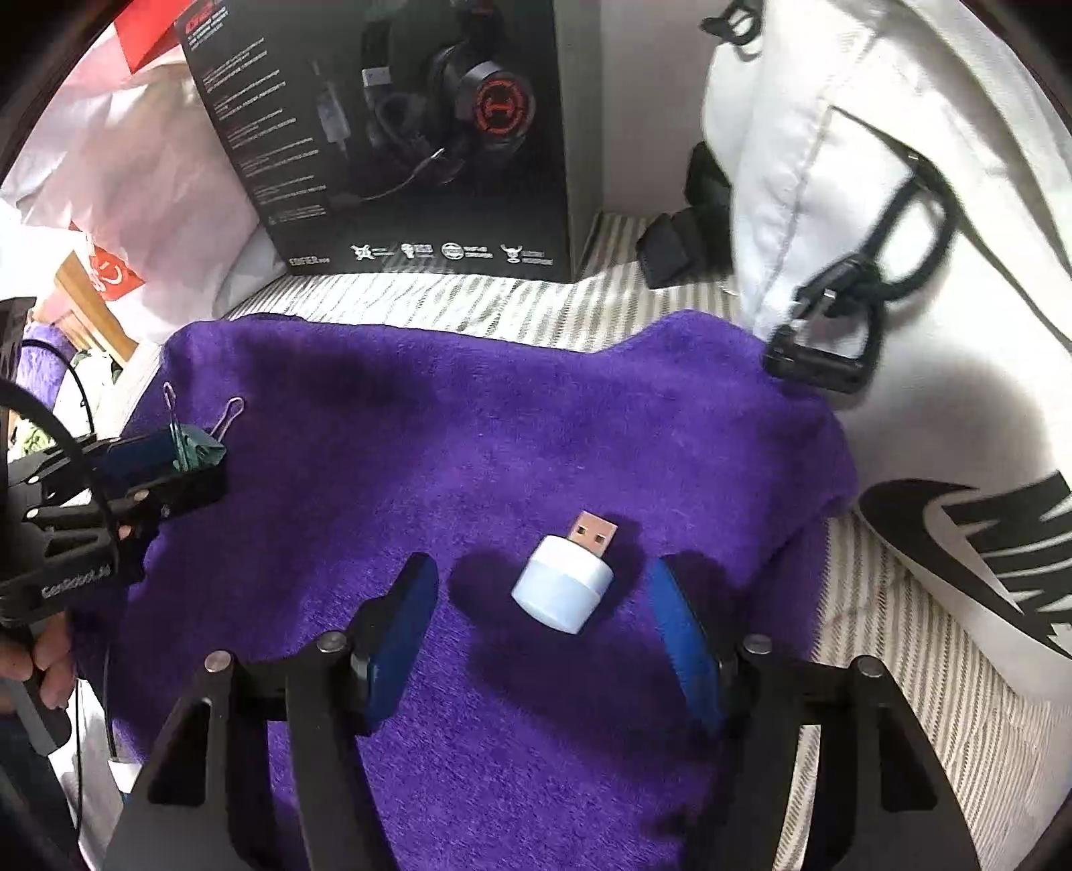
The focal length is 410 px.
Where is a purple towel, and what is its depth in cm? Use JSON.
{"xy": [530, 748], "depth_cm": 10.2}
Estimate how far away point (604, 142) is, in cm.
19.6
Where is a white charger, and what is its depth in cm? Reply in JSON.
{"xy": [563, 581], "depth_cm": 10.8}
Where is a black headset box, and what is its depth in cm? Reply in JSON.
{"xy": [388, 134], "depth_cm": 13.7}
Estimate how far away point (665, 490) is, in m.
0.128
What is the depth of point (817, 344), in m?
0.086
